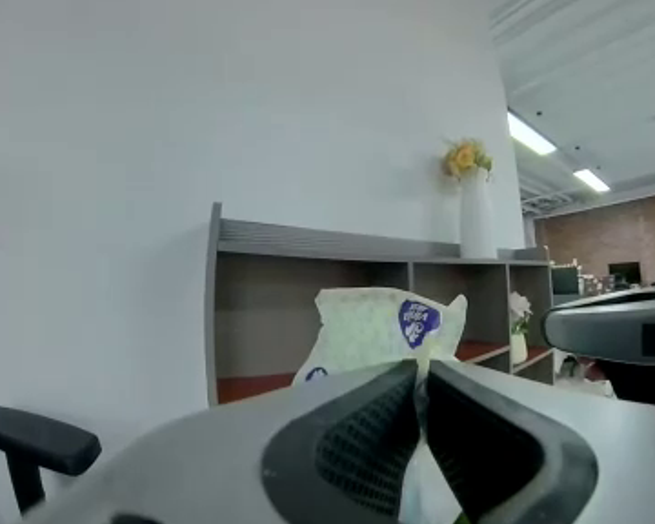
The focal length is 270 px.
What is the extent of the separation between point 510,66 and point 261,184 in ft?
7.568

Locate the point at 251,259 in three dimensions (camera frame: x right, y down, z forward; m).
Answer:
(-0.133, -0.004, 0.503)

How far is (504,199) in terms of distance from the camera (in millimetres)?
797

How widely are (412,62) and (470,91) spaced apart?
0.910 feet

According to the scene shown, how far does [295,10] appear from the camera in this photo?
0.549m

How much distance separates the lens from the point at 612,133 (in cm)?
179.8

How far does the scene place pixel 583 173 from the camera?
7.704 ft

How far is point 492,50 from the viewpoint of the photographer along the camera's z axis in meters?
0.888

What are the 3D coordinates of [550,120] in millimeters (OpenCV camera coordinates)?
(2270, -1498, 2006)

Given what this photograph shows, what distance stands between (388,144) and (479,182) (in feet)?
0.826

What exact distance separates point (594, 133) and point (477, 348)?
337.6 cm

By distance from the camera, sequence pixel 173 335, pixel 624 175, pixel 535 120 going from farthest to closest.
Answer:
1. pixel 624 175
2. pixel 535 120
3. pixel 173 335

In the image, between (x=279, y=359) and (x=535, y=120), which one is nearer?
(x=279, y=359)

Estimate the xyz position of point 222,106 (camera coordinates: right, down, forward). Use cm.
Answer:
(-21.5, -28.5, 49.1)

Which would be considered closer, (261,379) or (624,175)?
(261,379)

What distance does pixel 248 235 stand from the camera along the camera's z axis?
0.489m

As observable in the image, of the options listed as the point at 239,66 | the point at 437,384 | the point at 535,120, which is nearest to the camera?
the point at 437,384

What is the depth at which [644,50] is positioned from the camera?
0.753m

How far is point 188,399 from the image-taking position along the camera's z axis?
0.450 metres

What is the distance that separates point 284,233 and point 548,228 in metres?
5.526

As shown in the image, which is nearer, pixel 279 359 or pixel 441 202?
pixel 279 359

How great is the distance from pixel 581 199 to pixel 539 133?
315.4 centimetres

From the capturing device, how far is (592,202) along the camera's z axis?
127.76 inches
